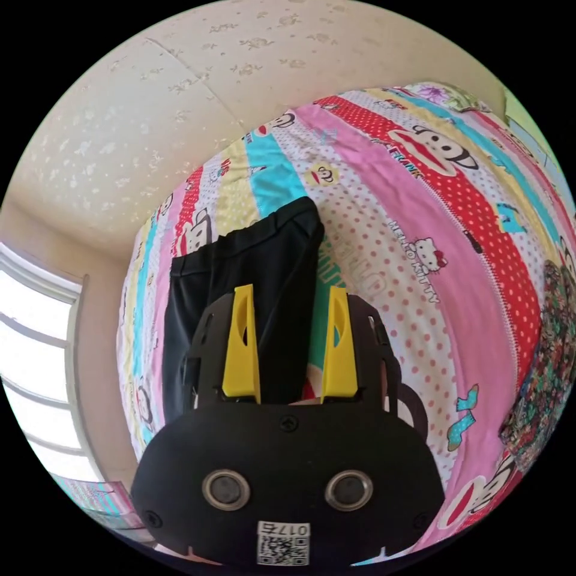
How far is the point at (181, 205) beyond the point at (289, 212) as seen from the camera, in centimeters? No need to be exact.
~25cm

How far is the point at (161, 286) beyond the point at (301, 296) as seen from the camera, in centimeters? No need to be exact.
~21cm

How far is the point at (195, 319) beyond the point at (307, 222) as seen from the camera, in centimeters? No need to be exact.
~5cm

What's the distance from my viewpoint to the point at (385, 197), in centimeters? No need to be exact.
~21cm

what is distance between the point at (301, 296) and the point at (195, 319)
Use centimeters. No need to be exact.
~20cm

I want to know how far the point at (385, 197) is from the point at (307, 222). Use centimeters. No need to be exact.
~13cm

